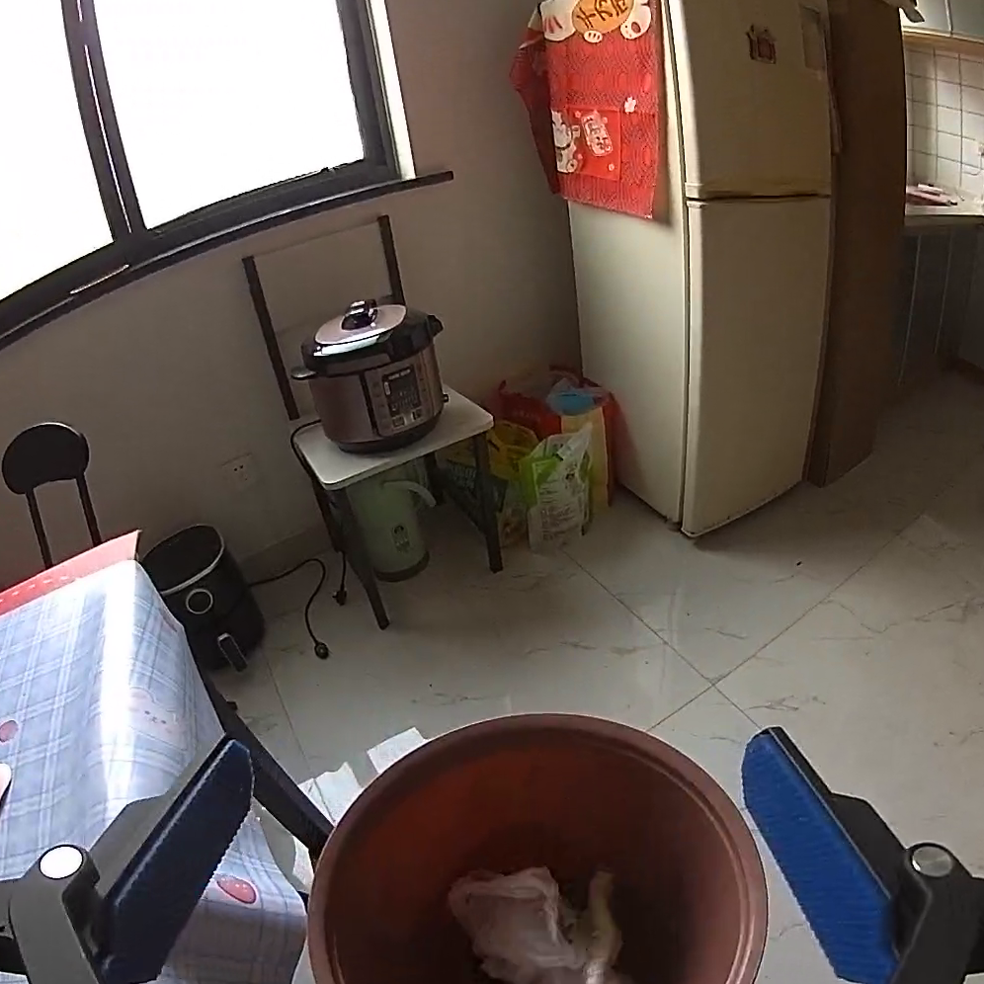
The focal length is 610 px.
Edge to edge, how wide is the pressure cooker at (371, 373)?
Answer: Roughly 29.3 cm.
Camera-wise, the pressure cooker at (371, 373) or the terracotta-coloured bin at (580, 797), which is closer?
Answer: The terracotta-coloured bin.
